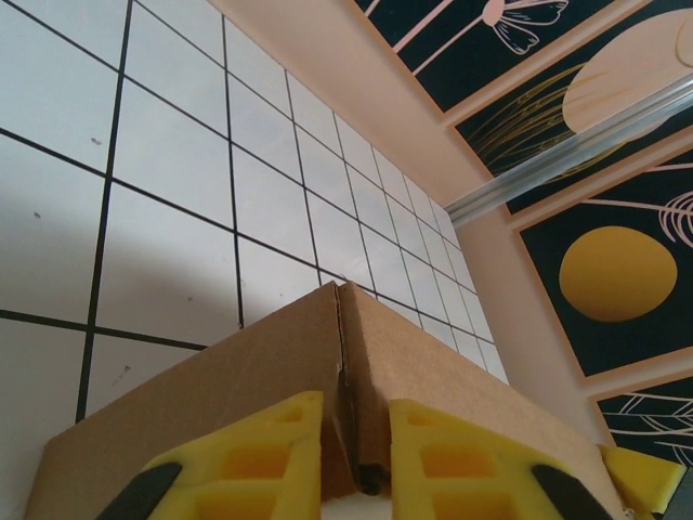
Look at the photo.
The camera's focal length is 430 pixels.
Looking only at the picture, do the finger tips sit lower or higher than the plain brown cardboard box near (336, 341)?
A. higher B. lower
B. lower
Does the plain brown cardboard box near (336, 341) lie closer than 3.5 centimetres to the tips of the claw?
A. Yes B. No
A. Yes
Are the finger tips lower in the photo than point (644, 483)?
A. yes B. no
B. no
